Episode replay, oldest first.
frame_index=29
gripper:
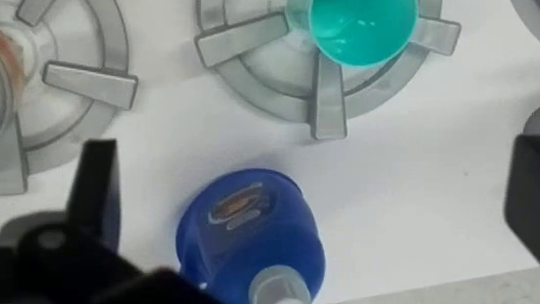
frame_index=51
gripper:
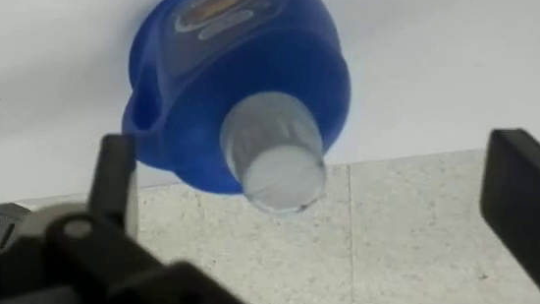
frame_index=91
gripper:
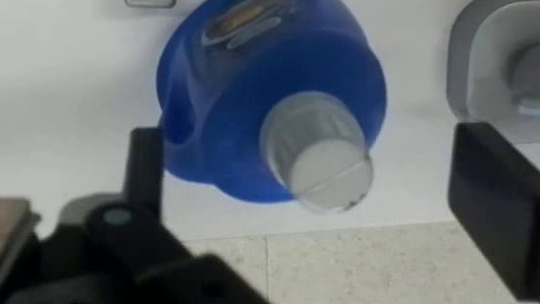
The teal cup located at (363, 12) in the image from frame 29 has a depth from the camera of 13 inches.
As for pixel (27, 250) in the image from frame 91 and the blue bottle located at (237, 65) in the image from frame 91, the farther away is the blue bottle located at (237, 65) in the image from frame 91.
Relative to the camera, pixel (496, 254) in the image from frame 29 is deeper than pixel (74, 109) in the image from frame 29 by 3 inches.
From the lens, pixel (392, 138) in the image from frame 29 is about 16 inches away.
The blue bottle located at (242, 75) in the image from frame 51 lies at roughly 8 inches from the camera.
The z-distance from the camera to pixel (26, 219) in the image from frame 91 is 5 inches.
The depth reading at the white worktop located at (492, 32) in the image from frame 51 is 12 inches.
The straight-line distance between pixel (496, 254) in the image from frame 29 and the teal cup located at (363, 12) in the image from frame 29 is 8 inches.
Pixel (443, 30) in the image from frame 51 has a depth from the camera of 12 inches.
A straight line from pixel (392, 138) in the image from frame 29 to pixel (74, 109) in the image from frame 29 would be 7 inches long.
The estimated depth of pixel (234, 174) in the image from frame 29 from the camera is 16 inches.
